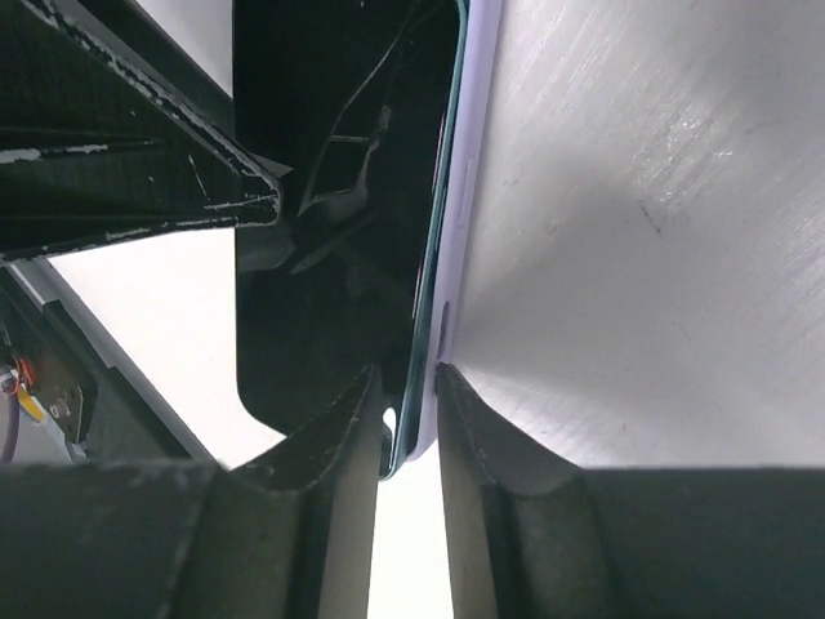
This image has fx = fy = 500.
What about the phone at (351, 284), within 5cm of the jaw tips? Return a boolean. True
